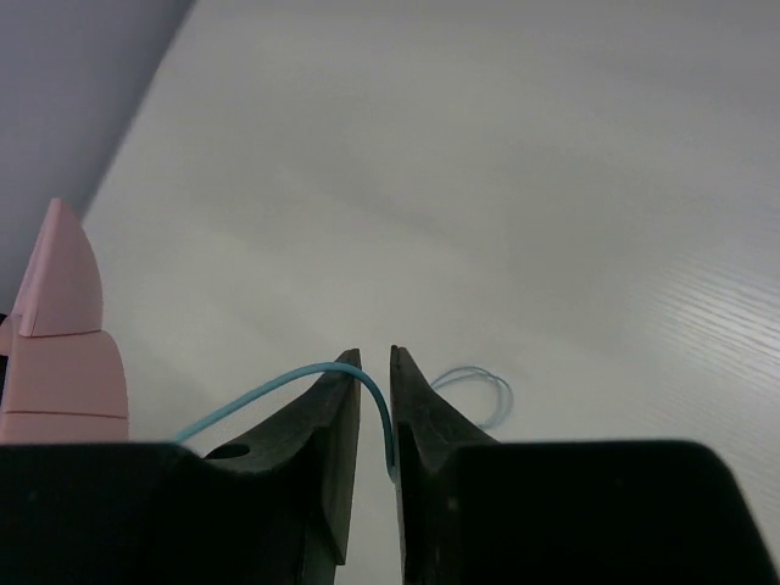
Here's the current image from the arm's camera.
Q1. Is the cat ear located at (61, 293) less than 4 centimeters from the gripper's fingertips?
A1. No

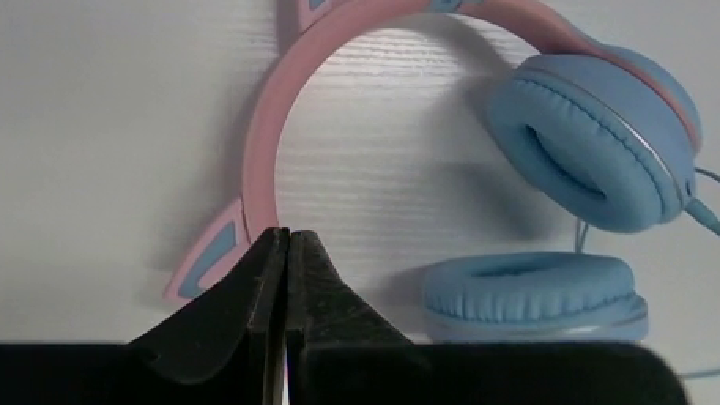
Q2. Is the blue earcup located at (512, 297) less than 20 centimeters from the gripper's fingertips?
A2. Yes

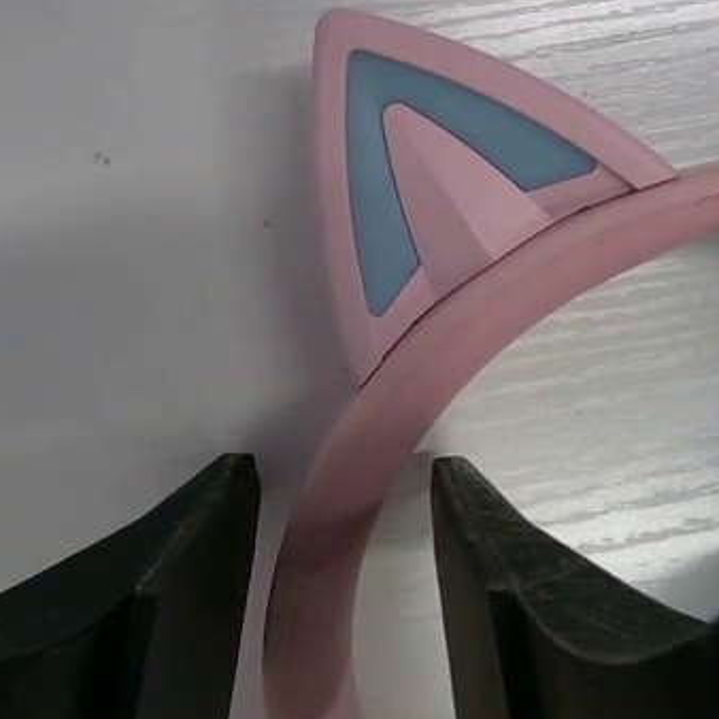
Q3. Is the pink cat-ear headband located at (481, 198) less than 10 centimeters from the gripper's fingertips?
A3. Yes

